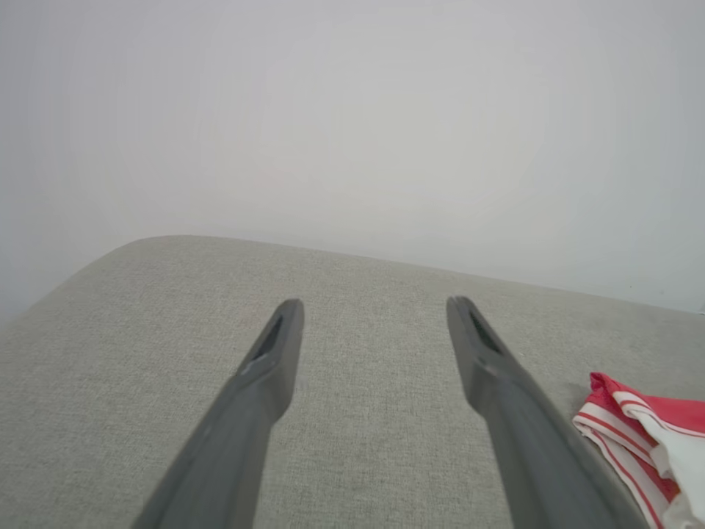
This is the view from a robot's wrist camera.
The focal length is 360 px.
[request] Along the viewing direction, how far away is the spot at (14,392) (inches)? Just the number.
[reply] 10.1
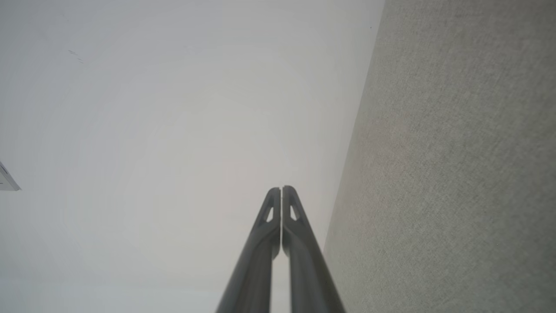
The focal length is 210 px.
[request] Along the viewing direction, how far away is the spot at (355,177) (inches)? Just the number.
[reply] 14.1
